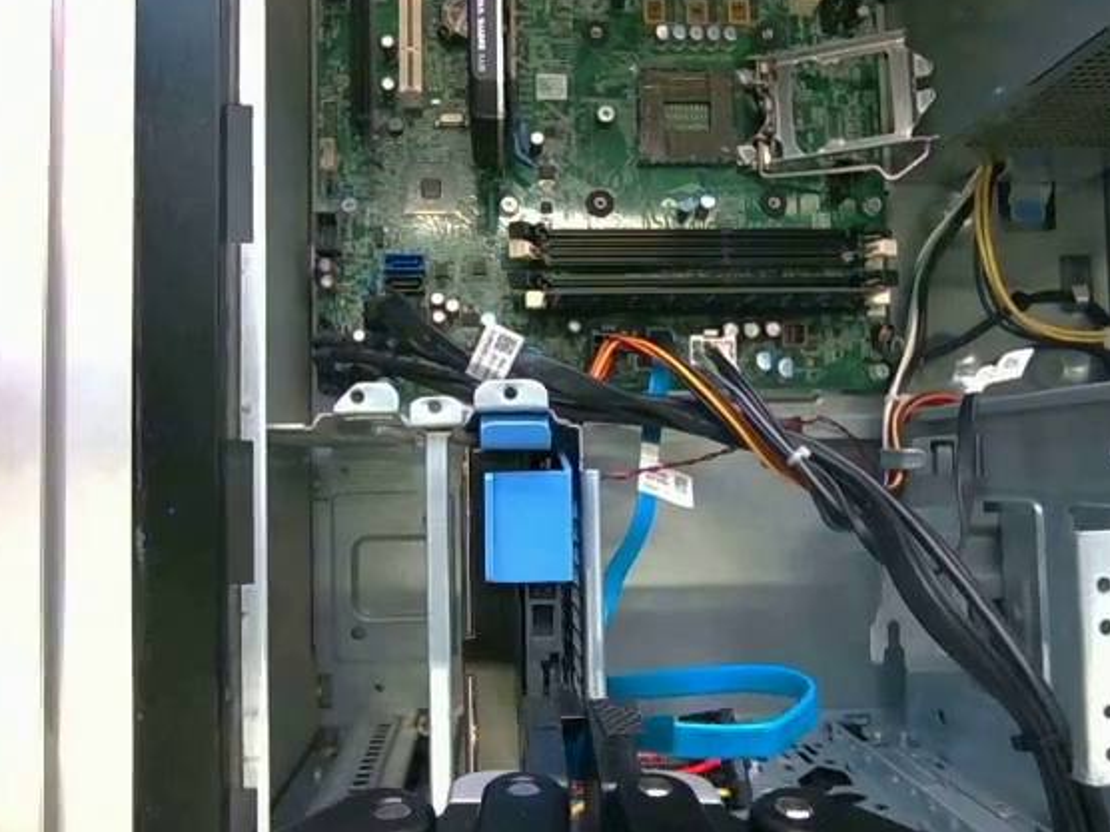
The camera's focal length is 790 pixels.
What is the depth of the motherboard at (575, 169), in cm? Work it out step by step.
Physical size ≈ 22.5 cm
Edges: (316, 169), (859, 169)
Size in the image = 859 − 316 = 543 px
Distance from the camera = focal length × physical size / size in the image = 790 × 22.5 / 543 = 32.7 cm
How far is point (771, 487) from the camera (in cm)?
35.2
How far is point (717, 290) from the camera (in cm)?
30.9
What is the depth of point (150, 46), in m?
0.172
